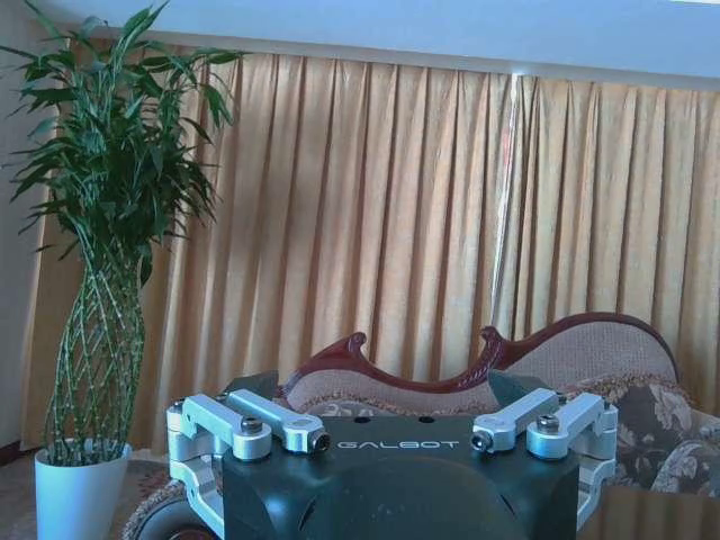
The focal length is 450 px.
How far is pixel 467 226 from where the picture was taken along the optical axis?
2432 mm

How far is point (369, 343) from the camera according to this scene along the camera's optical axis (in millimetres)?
2417

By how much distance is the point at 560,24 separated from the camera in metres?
1.882

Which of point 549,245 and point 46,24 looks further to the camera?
point 549,245

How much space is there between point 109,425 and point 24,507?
62.4 cm

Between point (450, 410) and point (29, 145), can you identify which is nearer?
point (450, 410)

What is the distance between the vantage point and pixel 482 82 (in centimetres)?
247.1

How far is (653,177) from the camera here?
2.470m

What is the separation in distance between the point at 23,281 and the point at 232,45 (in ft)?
5.575

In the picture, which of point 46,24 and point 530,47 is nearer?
point 46,24

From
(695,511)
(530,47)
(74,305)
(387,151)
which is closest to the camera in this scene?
(695,511)

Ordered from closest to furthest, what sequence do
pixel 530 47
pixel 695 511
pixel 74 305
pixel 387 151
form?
pixel 695 511 < pixel 74 305 < pixel 530 47 < pixel 387 151

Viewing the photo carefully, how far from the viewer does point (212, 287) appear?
8.037 feet

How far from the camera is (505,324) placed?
95.01 inches

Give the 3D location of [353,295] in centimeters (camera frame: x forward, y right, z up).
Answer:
(246.4, -4.4, -10.6)

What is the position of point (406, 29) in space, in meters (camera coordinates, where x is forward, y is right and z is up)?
(2.061, 0.211, 1.154)

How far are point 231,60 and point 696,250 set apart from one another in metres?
2.630

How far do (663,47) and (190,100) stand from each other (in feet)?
7.790

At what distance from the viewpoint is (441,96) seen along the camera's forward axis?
2484mm

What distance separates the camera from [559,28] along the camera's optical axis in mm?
1914

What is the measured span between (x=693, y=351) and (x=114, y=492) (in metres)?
2.933

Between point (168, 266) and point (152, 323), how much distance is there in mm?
326

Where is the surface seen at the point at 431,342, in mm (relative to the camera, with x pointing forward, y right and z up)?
(2438, 383, -364)
